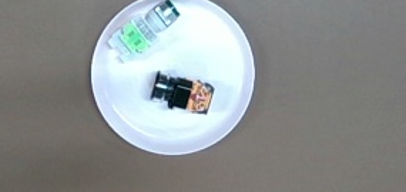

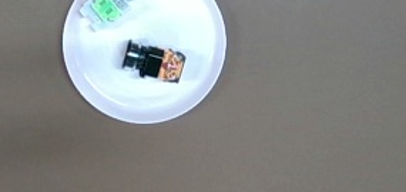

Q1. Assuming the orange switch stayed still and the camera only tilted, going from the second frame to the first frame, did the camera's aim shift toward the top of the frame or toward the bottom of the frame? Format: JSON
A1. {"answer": "toward the top of the frame"}

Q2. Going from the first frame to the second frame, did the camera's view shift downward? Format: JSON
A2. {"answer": "yes"}

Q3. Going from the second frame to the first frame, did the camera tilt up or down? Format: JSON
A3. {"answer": "up"}

